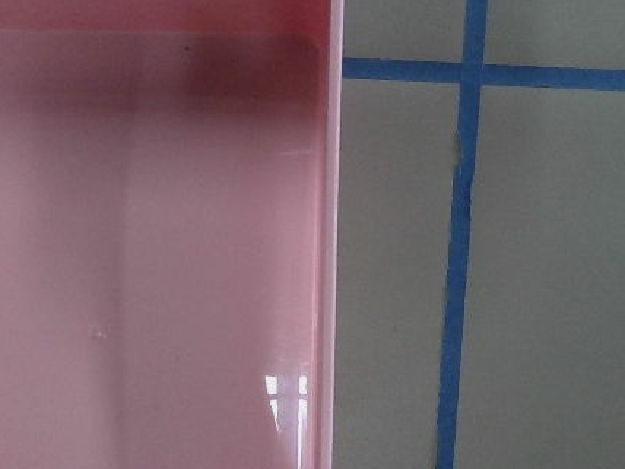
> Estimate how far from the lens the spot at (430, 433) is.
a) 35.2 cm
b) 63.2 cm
a
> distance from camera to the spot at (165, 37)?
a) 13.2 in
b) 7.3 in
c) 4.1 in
a
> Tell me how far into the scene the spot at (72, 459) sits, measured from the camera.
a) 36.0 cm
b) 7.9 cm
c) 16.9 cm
a
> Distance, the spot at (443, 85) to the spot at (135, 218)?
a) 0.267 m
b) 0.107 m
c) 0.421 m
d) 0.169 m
d
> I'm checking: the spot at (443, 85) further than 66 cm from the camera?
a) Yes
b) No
b
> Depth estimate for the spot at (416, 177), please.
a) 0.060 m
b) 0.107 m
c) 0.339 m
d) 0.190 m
c
